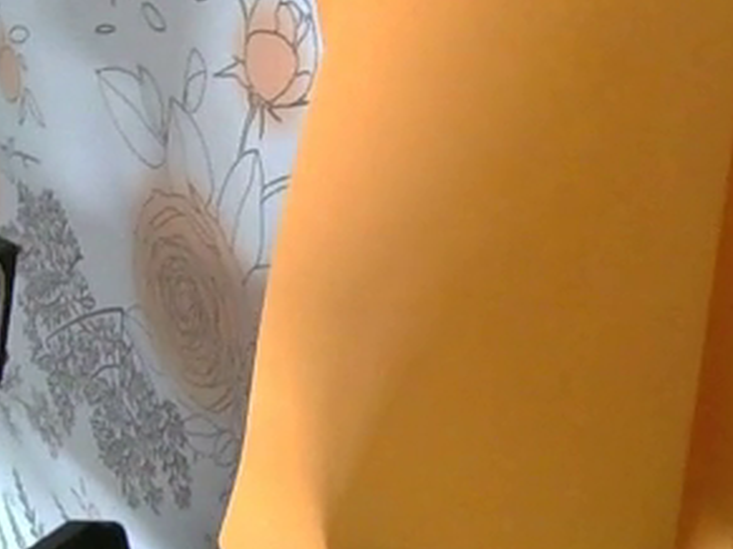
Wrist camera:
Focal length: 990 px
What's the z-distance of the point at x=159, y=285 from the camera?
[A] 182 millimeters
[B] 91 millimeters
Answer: [A]
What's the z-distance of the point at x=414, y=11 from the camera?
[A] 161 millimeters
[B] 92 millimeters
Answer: [B]
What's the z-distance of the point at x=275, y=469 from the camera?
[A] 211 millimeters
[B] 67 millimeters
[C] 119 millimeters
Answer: [C]
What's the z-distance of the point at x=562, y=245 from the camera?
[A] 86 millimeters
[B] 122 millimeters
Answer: [A]
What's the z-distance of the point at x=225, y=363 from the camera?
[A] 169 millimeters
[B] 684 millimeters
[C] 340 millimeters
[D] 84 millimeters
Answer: [A]
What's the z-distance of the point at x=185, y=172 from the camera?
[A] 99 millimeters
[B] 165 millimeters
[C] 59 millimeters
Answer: [B]
